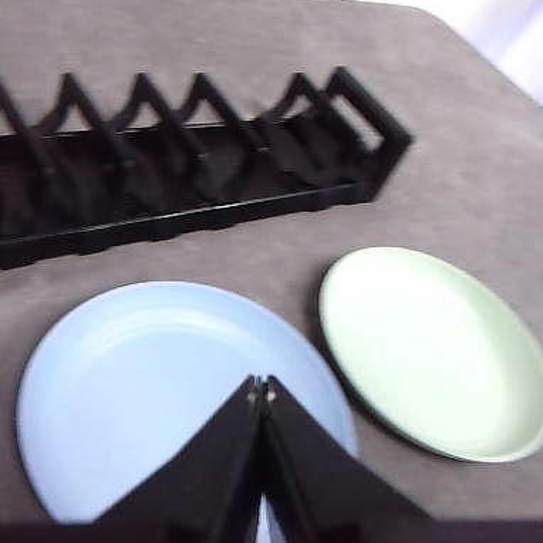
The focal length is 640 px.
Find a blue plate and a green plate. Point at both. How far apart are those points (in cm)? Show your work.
Blue plate: at (159, 402), depth ≈ 39.8 cm
Green plate: at (435, 350), depth ≈ 52.5 cm
Offset across the image ≈ 20.5 cm
Depth offset = 52.5 - 39.8 = 12.7 cm
Distance = sqrt(offset across the image^2 + depth offset^2) = sqrt(20.5^2 + 12.7^2) = 24.1 cm
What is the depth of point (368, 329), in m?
0.512
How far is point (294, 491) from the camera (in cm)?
8.7
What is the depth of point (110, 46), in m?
0.665
